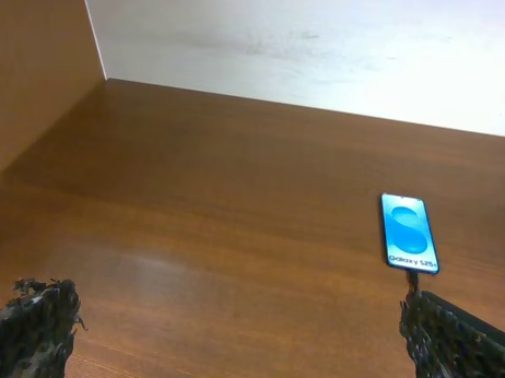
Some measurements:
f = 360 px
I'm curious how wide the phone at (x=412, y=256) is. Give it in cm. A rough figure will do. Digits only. 8
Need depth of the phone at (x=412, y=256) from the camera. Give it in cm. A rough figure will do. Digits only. 54
